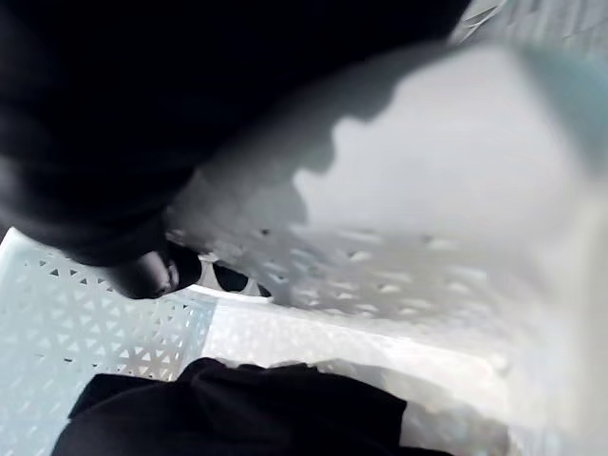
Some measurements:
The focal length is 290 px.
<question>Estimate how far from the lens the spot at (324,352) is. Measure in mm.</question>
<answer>Around 219mm.</answer>
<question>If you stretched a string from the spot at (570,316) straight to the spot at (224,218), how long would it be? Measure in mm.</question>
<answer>Around 135mm.</answer>
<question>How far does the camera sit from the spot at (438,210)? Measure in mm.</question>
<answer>Around 81mm.</answer>
